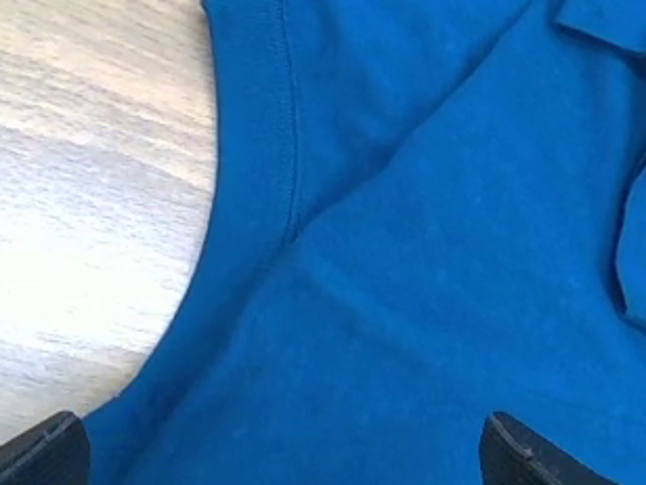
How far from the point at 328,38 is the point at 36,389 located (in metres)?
0.13

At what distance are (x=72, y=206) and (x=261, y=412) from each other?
3.07 inches

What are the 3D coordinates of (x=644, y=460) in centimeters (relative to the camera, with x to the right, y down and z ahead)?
(10.3, 7.0, 25.7)

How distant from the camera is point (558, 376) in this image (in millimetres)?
253

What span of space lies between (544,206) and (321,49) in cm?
8.3

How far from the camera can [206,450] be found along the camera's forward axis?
22.4 centimetres

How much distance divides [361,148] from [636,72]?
95 millimetres

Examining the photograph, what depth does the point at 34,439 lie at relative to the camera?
4.95 inches

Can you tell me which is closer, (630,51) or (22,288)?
(22,288)

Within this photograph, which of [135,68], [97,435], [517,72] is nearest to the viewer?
[97,435]

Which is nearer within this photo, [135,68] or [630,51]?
[135,68]

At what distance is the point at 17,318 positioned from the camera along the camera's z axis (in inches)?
8.76

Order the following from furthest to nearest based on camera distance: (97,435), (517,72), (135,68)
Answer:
(517,72)
(135,68)
(97,435)

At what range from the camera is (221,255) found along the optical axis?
9.30 inches

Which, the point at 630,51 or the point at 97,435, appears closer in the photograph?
the point at 97,435

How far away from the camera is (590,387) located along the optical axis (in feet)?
0.84

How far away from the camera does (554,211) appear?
0.26 m

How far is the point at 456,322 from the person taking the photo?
247 millimetres

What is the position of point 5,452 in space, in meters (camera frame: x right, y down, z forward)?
(-0.048, 0.031, 0.119)

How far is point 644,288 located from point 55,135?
0.19 metres

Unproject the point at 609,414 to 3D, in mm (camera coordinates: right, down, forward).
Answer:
(90, 54, 256)

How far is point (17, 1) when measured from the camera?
0.772 feet
